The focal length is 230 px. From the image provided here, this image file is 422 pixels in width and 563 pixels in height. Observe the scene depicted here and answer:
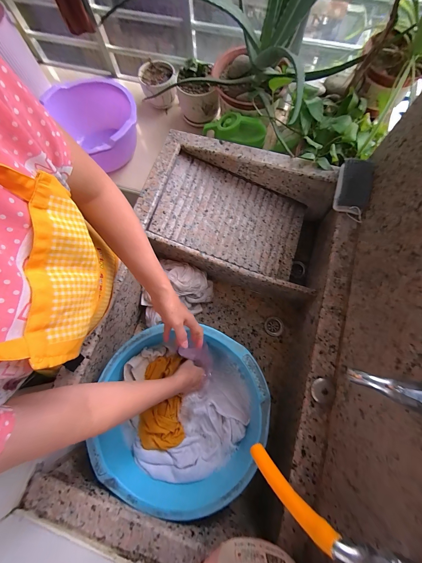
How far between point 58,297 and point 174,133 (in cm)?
58.6

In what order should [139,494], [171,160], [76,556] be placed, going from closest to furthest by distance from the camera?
1. [76,556]
2. [139,494]
3. [171,160]

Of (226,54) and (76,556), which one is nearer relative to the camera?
(76,556)

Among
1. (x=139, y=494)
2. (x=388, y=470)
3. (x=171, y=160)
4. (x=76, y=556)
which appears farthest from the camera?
(x=171, y=160)

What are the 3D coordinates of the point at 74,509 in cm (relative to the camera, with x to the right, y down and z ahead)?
(-24.7, 41.5, 42.0)

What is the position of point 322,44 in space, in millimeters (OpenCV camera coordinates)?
(351, -749, 732)

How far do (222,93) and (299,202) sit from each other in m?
0.428

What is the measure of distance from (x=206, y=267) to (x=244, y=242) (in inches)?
5.02

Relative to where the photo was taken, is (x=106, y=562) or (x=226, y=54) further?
(x=226, y=54)

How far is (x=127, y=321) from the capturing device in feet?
2.126

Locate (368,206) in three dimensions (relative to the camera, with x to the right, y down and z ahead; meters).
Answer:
(0.355, -0.168, 0.523)

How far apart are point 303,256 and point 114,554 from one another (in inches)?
32.13

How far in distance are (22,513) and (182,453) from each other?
0.973 ft

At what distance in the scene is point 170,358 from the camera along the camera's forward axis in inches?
23.08

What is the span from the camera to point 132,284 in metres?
0.612

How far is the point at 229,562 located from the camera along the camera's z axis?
354 mm

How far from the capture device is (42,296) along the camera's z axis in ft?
0.738

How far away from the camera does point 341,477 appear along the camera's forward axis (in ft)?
1.219

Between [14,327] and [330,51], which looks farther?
[330,51]

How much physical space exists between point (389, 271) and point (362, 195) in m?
0.235

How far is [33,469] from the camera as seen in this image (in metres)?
0.437

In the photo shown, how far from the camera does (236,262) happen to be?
632mm

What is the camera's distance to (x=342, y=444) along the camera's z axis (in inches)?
15.26
